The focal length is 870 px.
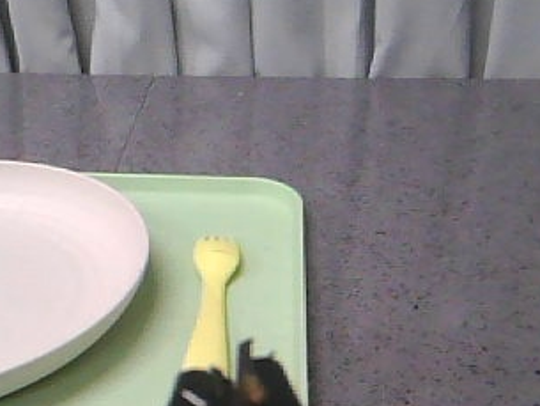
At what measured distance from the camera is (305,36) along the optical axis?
0.776m

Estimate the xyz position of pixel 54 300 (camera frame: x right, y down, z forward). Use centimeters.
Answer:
(-11.3, 5.1, 44.9)

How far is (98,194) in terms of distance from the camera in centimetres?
50.3

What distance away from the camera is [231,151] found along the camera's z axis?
0.631 metres

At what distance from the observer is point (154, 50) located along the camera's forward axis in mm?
776

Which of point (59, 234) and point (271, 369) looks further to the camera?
point (59, 234)

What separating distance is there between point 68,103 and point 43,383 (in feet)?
1.211

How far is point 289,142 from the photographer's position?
0.649 m

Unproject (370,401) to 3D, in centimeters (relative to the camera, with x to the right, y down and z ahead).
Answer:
(4.4, 8.8, 39.0)

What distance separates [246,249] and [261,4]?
325 mm

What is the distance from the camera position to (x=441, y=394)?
0.397m

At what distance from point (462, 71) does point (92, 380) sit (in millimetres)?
501

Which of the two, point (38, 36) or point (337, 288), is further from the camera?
point (38, 36)

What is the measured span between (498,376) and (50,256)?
0.806 feet

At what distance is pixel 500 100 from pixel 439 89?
0.051m

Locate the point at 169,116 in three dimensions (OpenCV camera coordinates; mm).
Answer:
(-81, -69, 693)

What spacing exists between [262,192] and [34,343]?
0.193 metres

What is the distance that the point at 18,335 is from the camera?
16.59 inches

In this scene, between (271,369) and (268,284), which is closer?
(271,369)

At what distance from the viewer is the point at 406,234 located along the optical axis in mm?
525

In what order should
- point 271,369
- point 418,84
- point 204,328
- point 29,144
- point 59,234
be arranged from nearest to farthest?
point 271,369 < point 204,328 < point 59,234 < point 29,144 < point 418,84

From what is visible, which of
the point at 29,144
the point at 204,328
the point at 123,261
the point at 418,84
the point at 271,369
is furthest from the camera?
the point at 418,84

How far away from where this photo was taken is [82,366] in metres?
0.404
